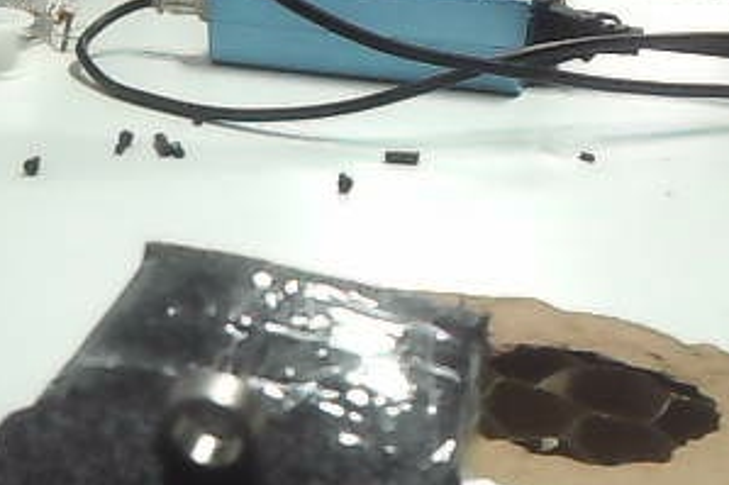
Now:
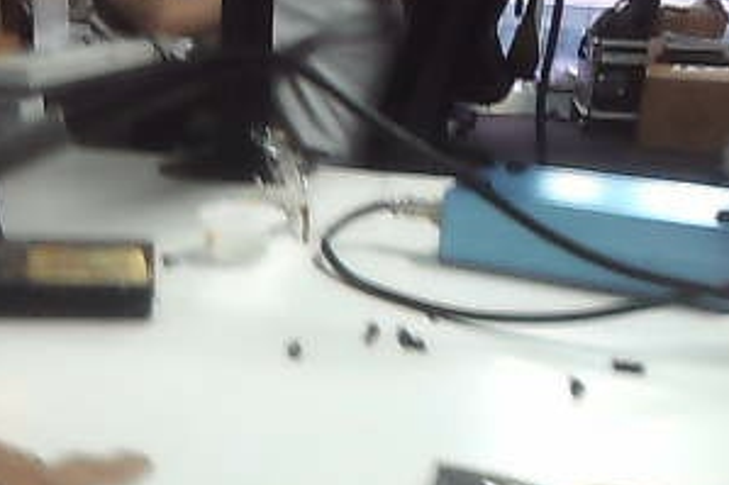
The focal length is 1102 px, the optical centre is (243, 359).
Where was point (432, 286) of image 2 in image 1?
[197, 87]
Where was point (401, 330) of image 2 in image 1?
[158, 137]
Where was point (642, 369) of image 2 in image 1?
[416, 159]
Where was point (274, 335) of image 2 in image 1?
[11, 151]
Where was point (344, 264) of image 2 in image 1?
[102, 70]
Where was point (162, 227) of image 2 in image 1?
out of view
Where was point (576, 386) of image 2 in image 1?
[344, 181]
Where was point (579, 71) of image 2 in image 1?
out of view
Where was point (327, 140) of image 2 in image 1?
out of view
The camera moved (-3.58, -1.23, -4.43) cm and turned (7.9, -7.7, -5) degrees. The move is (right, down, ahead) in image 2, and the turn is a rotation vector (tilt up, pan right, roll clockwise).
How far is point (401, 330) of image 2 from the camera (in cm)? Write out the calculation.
In image 1: (158, 137)
Lens distortion: small
Corrected for the turn = (158, 137) rotated by (-7.9, 7.7, 5) degrees = (319, 292)
Parallax in x = 319 − 401 = -82 px
Pixels from centre = 319 − 243 = 76 px
Depth = (focal length × move right − pixels from centre × move ahead) ÷ parallax = (1102 × (-3.58) − 76 × (-4.43)) ÷ (-82) = (-3945.16 − (-336.68)) ÷ (-82) = -3608.48 ÷ (-82) = 44.0 cm
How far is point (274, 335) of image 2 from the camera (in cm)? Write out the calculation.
In image 1: (11, 151)
Lens distortion: small
Corrected for the turn = (11, 151) rotated by (-7.9, 7.7, 5) degrees = (177, 295)
Parallax in x = 177 − 274 = -97 px
Pixels from centre = 177 − 243 = -66 px
Depth = (focal length × move right − pixels from centre × move ahead) ÷ parallax = (1102 × (-3.58) − (-66) × (-4.43)) ÷ (-97) = (-3945.16 − 292.38) ÷ (-97) = -4237.54 ÷ (-97) = 43.7 cm
